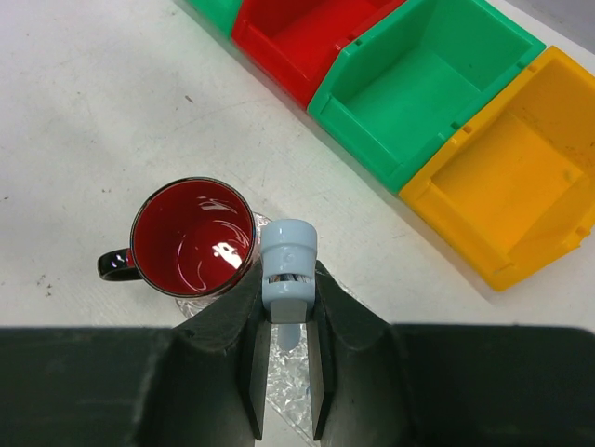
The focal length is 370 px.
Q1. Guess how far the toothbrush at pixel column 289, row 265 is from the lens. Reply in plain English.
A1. In this image, the depth of the toothbrush at pixel column 289, row 265 is roughly 3.6in.

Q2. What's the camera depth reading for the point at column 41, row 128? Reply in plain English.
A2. The camera depth at the point at column 41, row 128 is 15.2in.

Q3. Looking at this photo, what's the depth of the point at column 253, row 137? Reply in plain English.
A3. The camera depth at the point at column 253, row 137 is 15.0in.

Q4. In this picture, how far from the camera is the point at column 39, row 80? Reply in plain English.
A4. From the viewpoint of this photo, the point at column 39, row 80 is 15.9in away.

